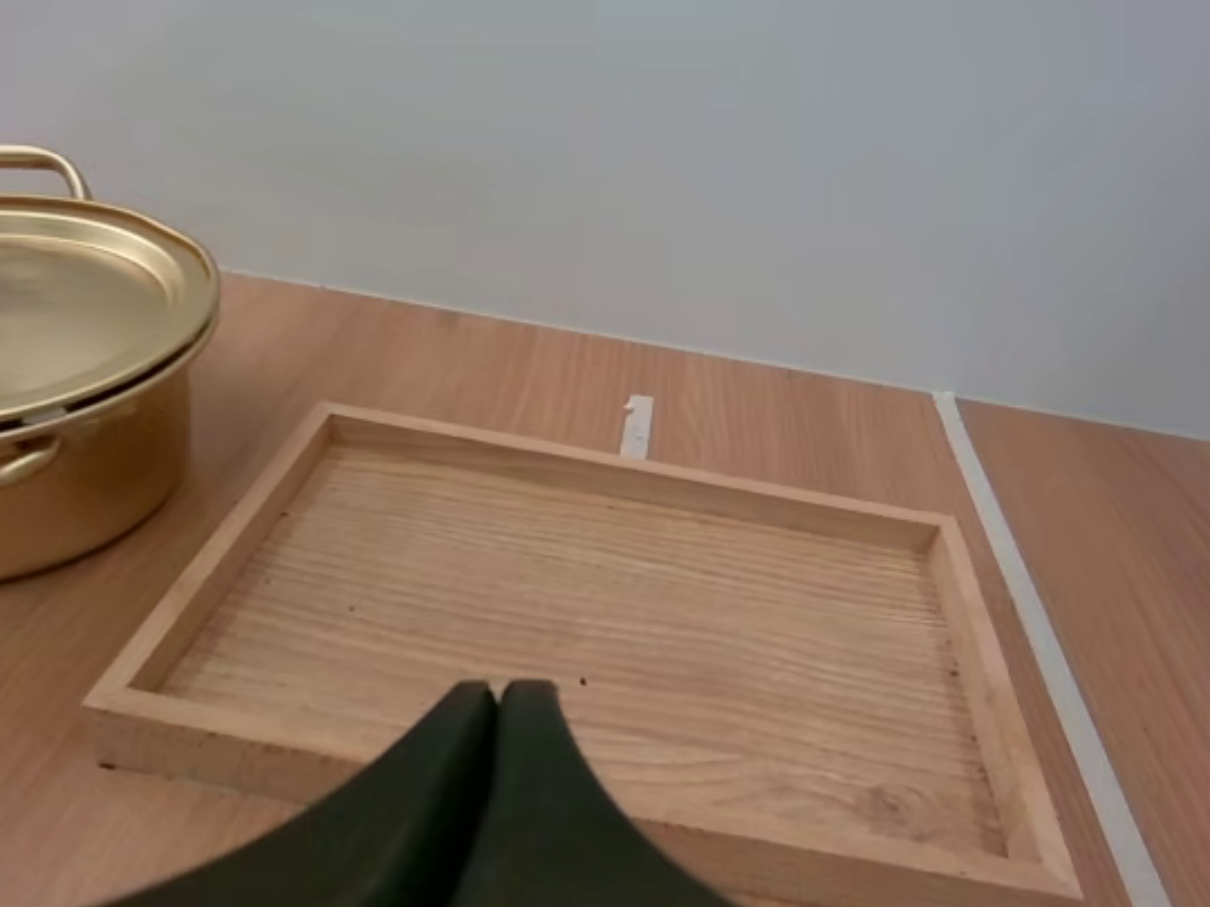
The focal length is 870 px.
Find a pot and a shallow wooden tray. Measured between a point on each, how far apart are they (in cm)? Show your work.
Pot: at (45, 321), depth ≈ 27.7 cm
Shallow wooden tray: at (771, 657), depth ≈ 29.0 cm
Difference across the image ≈ 26.1 cm
Depth difference = 29.0 − 27.7 = 1.3 cm
Straight-line distance = √(difference across the image² + depth difference²) = √(26.1² + 1.3²) = 26.1 cm
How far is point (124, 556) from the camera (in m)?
0.30
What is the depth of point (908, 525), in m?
0.34
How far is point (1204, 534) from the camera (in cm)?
40.2
